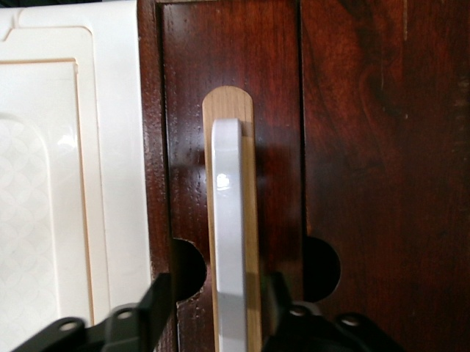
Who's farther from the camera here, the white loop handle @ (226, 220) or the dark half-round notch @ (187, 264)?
The dark half-round notch.
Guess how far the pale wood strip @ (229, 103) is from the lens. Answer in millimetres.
Around 163 mm.
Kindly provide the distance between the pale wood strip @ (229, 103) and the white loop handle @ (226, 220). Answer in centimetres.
Around 6.8 cm.
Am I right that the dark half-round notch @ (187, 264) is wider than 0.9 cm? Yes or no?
Yes.
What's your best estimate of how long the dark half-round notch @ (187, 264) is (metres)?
Around 0.036 m.
